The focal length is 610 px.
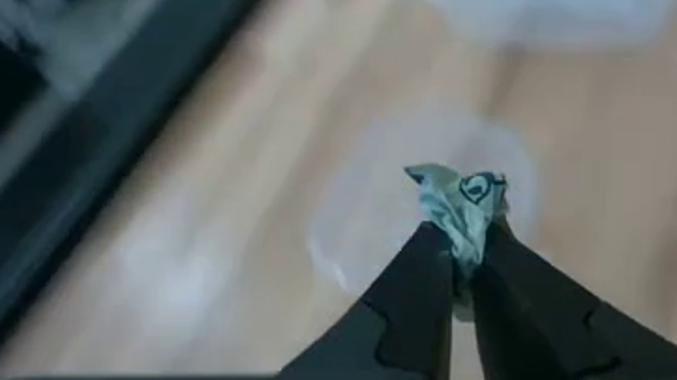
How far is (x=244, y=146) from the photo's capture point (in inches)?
15.71

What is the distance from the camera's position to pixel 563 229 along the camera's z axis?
0.860 feet

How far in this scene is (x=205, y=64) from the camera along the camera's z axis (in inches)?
18.21

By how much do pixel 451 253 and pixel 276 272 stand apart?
0.244m

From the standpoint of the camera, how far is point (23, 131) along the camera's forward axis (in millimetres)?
2440

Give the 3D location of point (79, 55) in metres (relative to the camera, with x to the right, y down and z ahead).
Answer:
(-1.057, -0.560, 2.587)

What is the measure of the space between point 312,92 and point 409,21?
79 mm

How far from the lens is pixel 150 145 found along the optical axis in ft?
1.460

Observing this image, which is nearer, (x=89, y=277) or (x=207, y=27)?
(x=89, y=277)

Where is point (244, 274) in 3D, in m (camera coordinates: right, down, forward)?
(-0.050, 0.045, 0.341)

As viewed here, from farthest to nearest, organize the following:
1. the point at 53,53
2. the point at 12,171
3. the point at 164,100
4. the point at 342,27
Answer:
1. the point at 53,53
2. the point at 12,171
3. the point at 164,100
4. the point at 342,27

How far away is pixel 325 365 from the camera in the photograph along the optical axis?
0.062 meters

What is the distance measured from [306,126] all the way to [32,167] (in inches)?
84.59

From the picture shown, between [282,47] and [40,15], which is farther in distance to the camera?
[40,15]

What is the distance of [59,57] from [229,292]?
264.7 cm

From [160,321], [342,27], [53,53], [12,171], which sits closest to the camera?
[160,321]

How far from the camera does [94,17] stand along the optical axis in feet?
8.916

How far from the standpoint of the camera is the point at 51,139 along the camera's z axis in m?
2.309

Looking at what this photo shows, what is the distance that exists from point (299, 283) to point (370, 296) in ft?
0.804

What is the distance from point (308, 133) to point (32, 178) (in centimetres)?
209.7

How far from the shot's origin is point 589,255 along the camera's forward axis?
0.250 m

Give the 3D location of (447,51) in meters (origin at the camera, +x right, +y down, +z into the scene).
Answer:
(0.066, -0.084, 0.358)

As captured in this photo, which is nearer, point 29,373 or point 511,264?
point 511,264
